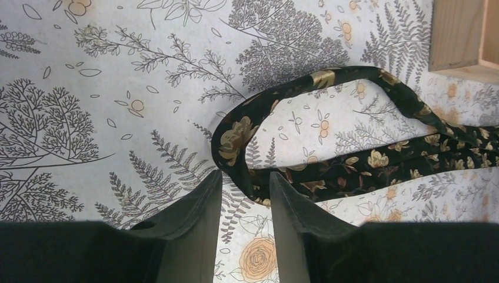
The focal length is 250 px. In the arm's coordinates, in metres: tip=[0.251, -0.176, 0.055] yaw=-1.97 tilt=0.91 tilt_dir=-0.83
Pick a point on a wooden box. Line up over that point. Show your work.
Wooden box: pixel (465, 26)
Spot straight below the gripper: (224, 167)
Offset right in the picture ≈ 0.276 m
Offset up in the picture ≈ 0.139 m
Picture right, in the arm's axes = (cos(yaw), sin(yaw)) = (cos(-1.97), sin(-1.97)) = (-0.389, -0.921)
Picture up, in the arm's axes = (-sin(yaw), cos(yaw)) = (0.921, -0.389)
Move = offset right × picture right + offset up × picture up = 0.276 × (-0.389, -0.921) + 0.139 × (0.921, -0.389) = (0.021, -0.308) m
Goal = tip + move = (0.251, -0.176) + (0.021, -0.308) = (0.272, -0.484) m
Distance to move = √(0.021² + (-0.308)²) = 0.309 m
Lined up already (within 0.02 m)? 0.309 ≥ 0.02, so no
